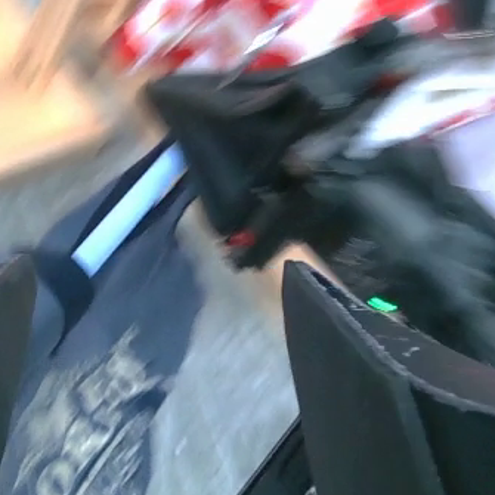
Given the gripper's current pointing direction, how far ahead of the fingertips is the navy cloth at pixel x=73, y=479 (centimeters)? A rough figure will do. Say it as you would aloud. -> five centimetres
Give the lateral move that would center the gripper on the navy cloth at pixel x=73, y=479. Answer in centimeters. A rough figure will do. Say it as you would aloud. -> left by nine centimetres
